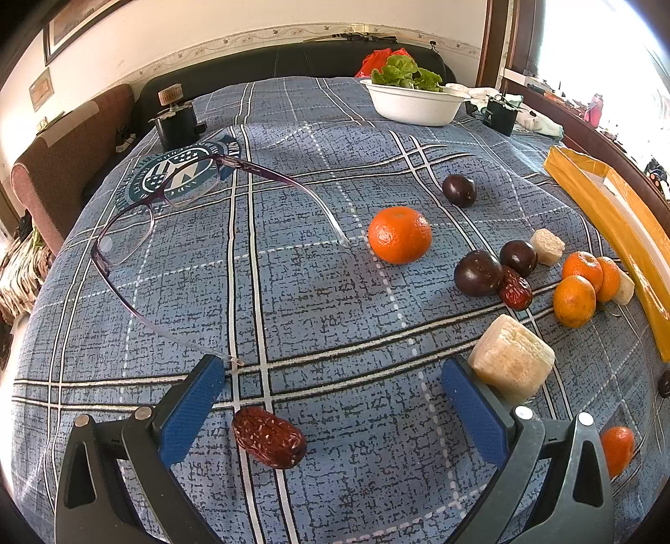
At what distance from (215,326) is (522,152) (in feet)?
1.444

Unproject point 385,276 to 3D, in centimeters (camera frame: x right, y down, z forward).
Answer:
(2.9, -0.3, 14.3)

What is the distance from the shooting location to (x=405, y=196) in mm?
186

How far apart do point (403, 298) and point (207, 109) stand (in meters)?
0.473

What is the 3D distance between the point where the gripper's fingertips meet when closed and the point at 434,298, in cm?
6.1

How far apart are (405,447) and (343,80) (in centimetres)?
63.8

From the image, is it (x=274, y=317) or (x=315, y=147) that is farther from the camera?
(x=315, y=147)

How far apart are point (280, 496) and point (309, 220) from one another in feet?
0.522

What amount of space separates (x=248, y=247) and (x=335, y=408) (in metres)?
0.108

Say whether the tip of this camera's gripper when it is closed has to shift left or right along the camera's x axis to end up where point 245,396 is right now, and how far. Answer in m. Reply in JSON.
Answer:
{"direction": "left", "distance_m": 0.040}

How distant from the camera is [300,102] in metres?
0.348

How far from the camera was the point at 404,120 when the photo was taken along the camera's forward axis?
271 millimetres

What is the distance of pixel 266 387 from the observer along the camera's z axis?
0.106 meters

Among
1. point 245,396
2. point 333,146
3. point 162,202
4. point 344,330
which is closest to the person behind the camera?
point 245,396

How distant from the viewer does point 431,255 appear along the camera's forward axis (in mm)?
153

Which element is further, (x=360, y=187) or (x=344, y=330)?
(x=360, y=187)

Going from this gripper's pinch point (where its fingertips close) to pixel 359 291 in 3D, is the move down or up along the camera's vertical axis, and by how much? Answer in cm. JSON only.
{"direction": "up", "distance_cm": 3.0}

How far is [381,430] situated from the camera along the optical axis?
95 mm

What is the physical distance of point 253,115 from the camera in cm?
31.2

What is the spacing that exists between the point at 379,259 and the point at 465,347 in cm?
7.1

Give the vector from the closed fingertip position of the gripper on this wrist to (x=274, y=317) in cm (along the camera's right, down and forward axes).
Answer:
(-3.0, -1.7, -0.3)

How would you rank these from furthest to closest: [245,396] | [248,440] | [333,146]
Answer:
[333,146]
[245,396]
[248,440]

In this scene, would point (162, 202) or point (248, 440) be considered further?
point (162, 202)

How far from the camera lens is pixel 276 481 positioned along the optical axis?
8.1 cm

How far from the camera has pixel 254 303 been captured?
13.2 cm

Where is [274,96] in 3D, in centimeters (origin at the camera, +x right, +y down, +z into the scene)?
(-11.0, -33.8, 37.4)

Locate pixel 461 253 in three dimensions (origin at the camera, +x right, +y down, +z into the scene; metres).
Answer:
(0.085, -0.019, 0.155)
